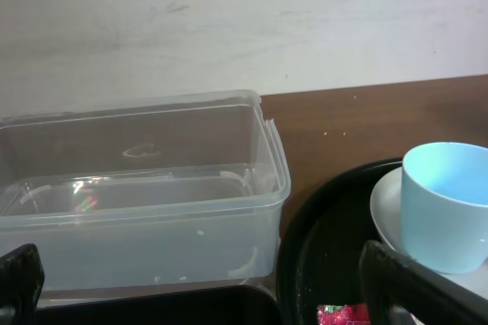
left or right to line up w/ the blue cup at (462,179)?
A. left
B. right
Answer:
B. right
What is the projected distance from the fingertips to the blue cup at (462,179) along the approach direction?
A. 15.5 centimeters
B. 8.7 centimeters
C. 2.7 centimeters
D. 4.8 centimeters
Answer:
A. 15.5 centimeters
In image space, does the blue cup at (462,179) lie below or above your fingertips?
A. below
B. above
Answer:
B. above
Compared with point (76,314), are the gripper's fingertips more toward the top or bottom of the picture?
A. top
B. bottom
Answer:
A. top
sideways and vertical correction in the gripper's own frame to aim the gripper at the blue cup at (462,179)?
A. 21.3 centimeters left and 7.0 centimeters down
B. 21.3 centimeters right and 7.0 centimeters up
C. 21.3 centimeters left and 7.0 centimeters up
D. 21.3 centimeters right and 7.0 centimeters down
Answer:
D. 21.3 centimeters right and 7.0 centimeters down
